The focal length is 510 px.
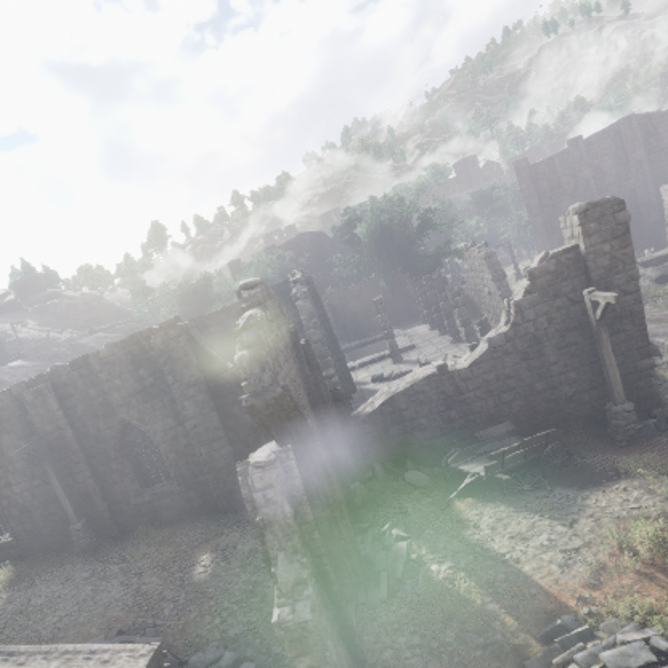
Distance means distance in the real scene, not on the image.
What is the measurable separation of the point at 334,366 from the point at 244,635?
13.8 meters

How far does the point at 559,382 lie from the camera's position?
1808 centimetres

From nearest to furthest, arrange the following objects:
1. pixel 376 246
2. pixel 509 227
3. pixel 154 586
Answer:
pixel 154 586 < pixel 376 246 < pixel 509 227

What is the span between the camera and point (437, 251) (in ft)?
155

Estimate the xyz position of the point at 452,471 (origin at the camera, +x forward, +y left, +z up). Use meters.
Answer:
(16.43, -3.66, -4.42)

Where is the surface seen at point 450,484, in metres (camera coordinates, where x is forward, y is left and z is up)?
(16.42, -3.62, -4.83)

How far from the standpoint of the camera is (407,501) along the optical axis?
52.1 feet

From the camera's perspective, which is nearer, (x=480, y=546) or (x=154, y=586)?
(x=480, y=546)

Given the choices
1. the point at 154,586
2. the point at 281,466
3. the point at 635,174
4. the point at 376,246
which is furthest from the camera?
the point at 635,174

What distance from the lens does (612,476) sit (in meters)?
14.6

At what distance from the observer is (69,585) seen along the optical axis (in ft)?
50.4

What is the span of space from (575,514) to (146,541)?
13.5 metres

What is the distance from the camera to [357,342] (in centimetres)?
4153

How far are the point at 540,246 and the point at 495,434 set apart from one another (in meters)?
47.0

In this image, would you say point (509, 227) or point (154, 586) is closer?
point (154, 586)

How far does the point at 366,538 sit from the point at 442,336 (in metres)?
22.1

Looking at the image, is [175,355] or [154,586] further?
[175,355]

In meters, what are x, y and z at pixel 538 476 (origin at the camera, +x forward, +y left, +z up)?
(15.04, -5.73, -4.12)

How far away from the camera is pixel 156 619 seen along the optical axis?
12.6 meters

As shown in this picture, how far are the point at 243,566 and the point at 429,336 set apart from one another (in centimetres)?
2439

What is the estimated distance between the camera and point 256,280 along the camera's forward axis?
12.8 m

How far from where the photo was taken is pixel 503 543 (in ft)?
41.0

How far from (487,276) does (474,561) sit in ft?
67.5
